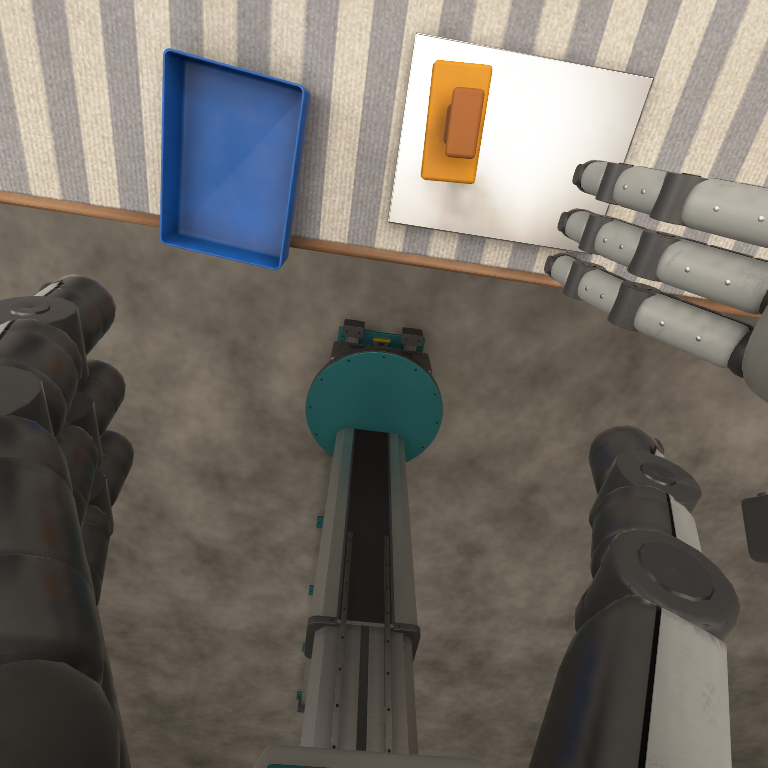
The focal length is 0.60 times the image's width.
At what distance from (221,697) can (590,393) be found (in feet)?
8.420

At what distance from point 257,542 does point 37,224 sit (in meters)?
1.446

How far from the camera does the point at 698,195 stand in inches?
7.03

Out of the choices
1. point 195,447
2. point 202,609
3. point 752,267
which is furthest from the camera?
point 202,609

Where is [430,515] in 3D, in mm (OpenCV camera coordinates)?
(199, 564, 2028)

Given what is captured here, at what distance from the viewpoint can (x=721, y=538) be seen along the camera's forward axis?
2.101 meters

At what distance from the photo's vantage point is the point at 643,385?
1.738 metres

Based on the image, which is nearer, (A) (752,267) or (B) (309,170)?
(A) (752,267)

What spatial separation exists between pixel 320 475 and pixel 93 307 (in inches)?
73.50

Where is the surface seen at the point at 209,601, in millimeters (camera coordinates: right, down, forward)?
(-840, 1047, 2277)

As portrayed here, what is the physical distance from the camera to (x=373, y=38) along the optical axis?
0.571 m

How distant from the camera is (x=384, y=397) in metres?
1.468

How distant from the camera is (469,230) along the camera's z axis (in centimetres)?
66.5

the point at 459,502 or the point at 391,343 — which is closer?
the point at 391,343

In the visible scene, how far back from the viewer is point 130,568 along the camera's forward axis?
2169 mm

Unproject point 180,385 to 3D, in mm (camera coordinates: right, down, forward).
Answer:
(-743, 5, 1727)

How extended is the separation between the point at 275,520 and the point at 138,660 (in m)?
1.281

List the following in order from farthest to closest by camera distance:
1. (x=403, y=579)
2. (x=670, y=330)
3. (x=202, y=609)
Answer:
1. (x=202, y=609)
2. (x=403, y=579)
3. (x=670, y=330)

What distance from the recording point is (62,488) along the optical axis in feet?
0.197

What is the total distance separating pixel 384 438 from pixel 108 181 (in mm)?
1035

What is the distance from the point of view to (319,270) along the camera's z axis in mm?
1533

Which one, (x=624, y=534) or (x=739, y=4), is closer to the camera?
(x=624, y=534)

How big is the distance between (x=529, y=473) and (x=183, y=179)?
5.498 ft
